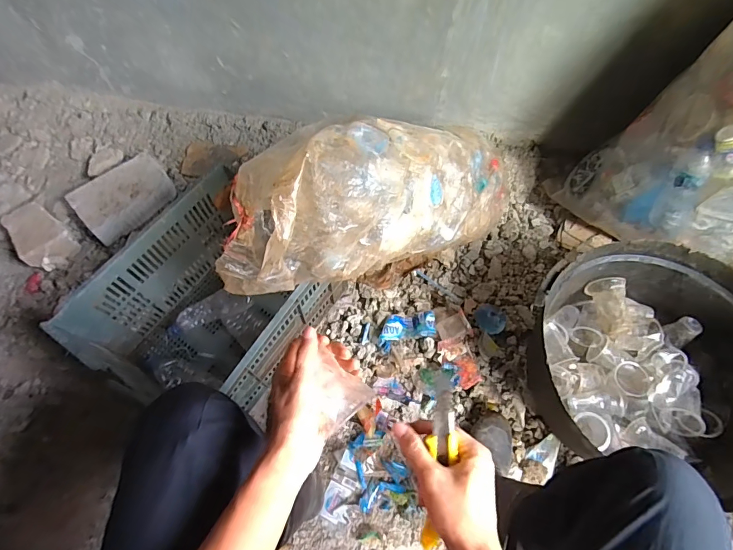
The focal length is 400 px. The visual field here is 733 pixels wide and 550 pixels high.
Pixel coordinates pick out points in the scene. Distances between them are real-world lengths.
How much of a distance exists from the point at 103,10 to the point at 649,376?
158.3cm

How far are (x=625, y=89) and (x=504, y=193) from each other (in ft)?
1.346

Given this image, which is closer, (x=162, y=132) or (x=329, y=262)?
(x=329, y=262)

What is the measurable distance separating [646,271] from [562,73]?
0.531 meters

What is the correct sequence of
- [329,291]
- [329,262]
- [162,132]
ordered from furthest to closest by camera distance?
[162,132]
[329,291]
[329,262]

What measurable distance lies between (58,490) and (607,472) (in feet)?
3.400

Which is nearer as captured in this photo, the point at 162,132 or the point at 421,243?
the point at 421,243

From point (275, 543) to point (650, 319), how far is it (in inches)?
37.97

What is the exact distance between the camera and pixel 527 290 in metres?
1.040

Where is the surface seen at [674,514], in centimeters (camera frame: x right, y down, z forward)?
(28.4, 22.0, 37.1)

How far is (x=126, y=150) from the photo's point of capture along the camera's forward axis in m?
1.307

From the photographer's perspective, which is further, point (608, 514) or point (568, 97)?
point (568, 97)

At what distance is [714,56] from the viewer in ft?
2.558

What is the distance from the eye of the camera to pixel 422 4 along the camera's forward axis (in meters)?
0.933

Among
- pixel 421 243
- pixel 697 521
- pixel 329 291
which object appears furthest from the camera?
pixel 329 291

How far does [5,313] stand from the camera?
1033mm

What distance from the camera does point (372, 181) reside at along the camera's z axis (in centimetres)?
60.9

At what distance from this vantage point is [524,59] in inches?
39.79

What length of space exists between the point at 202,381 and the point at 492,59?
1.062m

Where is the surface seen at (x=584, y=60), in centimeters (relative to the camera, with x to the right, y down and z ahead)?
(52.9, -52.1, 97.8)

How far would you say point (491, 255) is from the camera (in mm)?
1084

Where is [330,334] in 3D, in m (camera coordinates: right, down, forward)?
(-0.092, 0.152, 1.037)

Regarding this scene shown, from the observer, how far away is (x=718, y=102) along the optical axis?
2.458 feet
